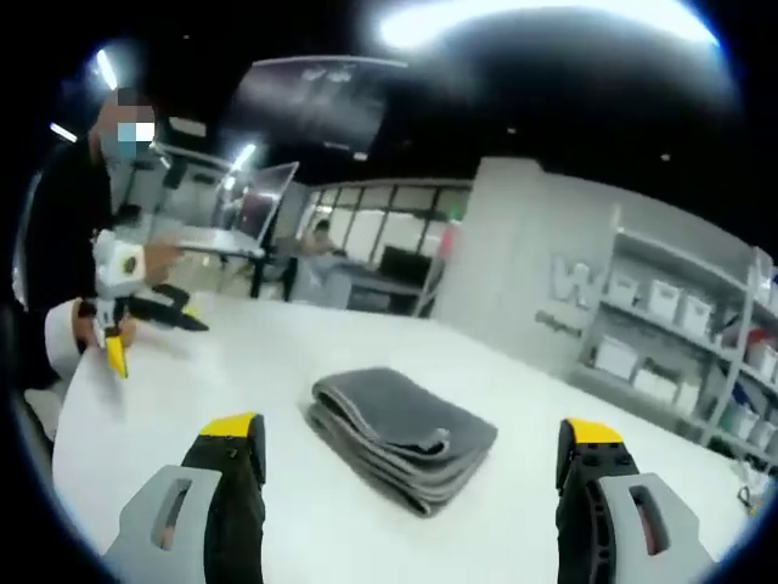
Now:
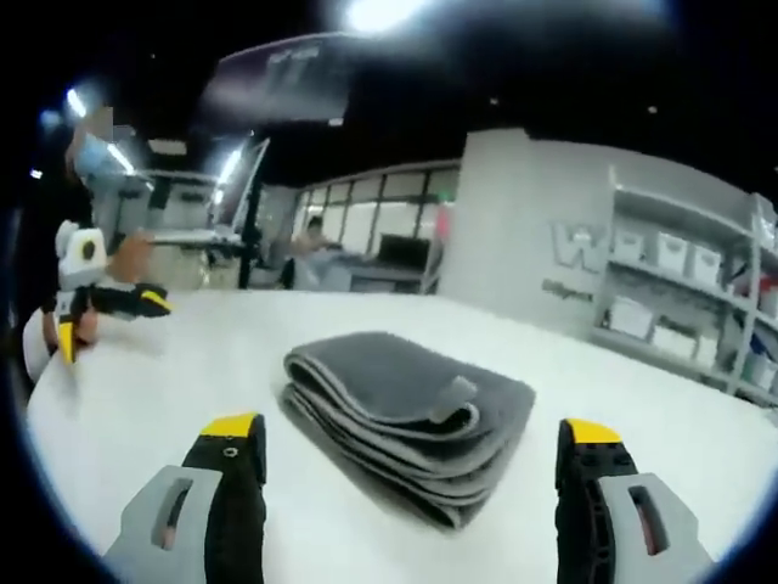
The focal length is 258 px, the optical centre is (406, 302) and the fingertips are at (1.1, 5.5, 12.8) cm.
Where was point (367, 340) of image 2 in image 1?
[380, 376]
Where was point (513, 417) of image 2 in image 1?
[476, 447]
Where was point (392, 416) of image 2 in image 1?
[393, 439]
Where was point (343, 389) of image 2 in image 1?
[360, 416]
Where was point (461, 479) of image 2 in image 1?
[433, 484]
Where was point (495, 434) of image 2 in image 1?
[460, 459]
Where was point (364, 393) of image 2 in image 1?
[375, 420]
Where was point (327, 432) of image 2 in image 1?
[345, 445]
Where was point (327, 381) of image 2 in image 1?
[348, 409]
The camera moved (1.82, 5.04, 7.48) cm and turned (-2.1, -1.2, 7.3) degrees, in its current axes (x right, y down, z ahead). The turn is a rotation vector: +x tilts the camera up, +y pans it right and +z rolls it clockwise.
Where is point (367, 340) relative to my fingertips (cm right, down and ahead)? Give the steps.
In image 1: (380, 376)
Lens distortion: too large to triangulate
Depth by eye ≈ 25.2 cm
Right of the camera = (x - centre x) * depth / focal length = (367 - 406) * 25.2 / 258 = -3.8 cm
Down from the camera = (y - centre y) * depth / focal length = (340 - 302) * 25.2 / 258 = 3.7 cm
Offset = (right, down, depth) - fingertips = (-3.8, 3.7, 25.2) - (1.1, 5.5, 12.8) = (-4.9, -1.8, 12.4) cm
Between the fingers? no
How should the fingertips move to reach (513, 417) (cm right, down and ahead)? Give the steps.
In image 1: (476, 447)
Lens distortion: too large to triangulate
Depth by eye ≈ 16.8 cm
Right of the camera ≈ 8.1 cm
Down from the camera ≈ 8.6 cm
Offset = (right, down, depth) - fingertips = (8.1, 8.6, 16.8) - (1.1, 5.5, 12.8) = (7.0, 3.1, 4.0) cm
Between the fingers? no
